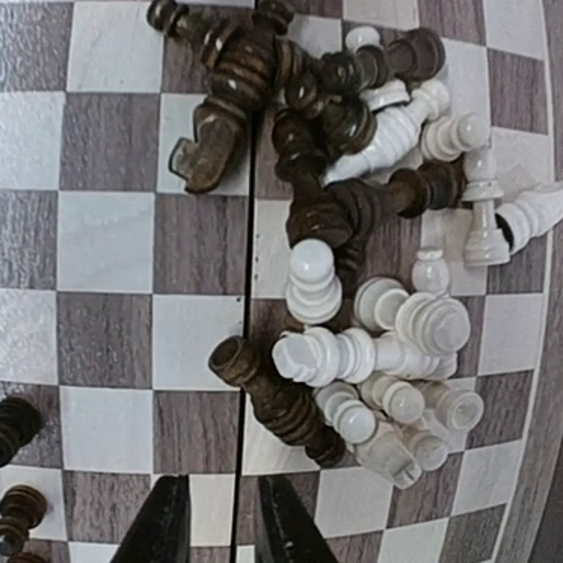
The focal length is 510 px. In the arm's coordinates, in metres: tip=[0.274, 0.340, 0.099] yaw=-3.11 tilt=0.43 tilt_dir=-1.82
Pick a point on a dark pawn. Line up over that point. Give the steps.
Dark pawn: at (14, 420)
Spot straight below the gripper: (196, 400)
Gap right in the image ≈ -0.056 m
Gap up in the image ≈ -0.003 m
Image right, in the arm's axes = (cos(yaw), sin(yaw)) = (cos(-3.11), sin(-3.11)) = (-1.000, -0.032)
Image up, in the arm's axes = (-sin(yaw), cos(yaw)) = (0.032, -1.000)
Move = gap right × image right + gap up × image up = -0.056 × (-1.000, -0.032) + (-0.003) × (0.032, -1.000) = (0.056, 0.005) m
Goal = tip + move = (0.274, 0.340) + (0.056, 0.005) = (0.330, 0.345) m
Length of the move = √(0.056² + 0.005²) = 0.056 m
Lined up before moving (within 0.02 m)? 0.056 ≥ 0.02, so no
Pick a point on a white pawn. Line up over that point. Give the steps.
White pawn: at (313, 295)
Spot straight below the gripper: (196, 400)
Gap right in the image ≈ 0.029 m
Gap up in the image ≈ 0.036 m
Image right, in the arm's axes = (cos(yaw), sin(yaw)) = (cos(-3.11), sin(-3.11)) = (-1.000, -0.032)
Image up, in the arm's axes = (-sin(yaw), cos(yaw)) = (0.032, -1.000)
Move = gap right × image right + gap up × image up = 0.029 × (-1.000, -0.032) + 0.036 × (0.032, -1.000) = (-0.028, -0.037) m
Goal = tip + move = (0.274, 0.340) + (-0.028, -0.037) = (0.246, 0.303) m
Length of the move = √((-0.028)² + (-0.037)²) = 0.046 m
Lined up before moving (within 0.02 m)? 0.046 ≥ 0.02, so no
